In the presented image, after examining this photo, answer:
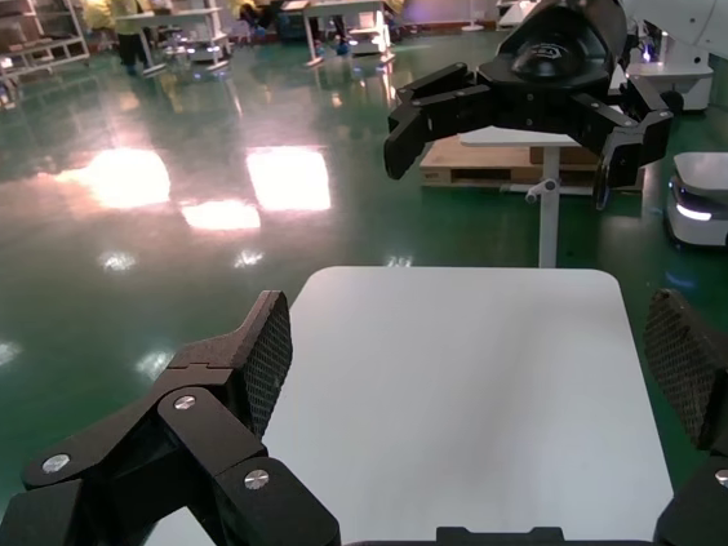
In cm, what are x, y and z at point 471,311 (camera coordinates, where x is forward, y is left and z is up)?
(81.0, -15.9, -5.7)

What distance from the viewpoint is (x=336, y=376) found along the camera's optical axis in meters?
0.71

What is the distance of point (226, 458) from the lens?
0.10 m

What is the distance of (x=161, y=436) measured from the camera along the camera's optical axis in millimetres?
110

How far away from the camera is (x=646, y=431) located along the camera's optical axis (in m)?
0.60

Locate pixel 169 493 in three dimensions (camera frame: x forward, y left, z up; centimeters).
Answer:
(10.7, 3.5, -4.1)

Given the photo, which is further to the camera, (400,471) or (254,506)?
(400,471)

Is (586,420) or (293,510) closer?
(293,510)

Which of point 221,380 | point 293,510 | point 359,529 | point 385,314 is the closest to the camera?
point 293,510

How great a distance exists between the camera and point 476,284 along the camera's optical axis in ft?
2.84

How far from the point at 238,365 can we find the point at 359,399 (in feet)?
1.85

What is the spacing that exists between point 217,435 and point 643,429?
626mm

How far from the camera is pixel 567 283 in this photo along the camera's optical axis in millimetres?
859

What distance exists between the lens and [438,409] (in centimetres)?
65.4

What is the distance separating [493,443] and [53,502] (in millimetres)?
573

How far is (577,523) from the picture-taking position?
0.52 meters

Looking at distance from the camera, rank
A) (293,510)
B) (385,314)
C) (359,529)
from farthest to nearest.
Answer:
(385,314) > (359,529) > (293,510)

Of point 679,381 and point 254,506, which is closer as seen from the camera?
point 254,506

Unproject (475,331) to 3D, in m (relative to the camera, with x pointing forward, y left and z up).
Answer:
(0.772, -0.157, -0.081)

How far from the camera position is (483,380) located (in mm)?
690

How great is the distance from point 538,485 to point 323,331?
1.165ft

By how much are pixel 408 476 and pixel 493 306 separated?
321 millimetres
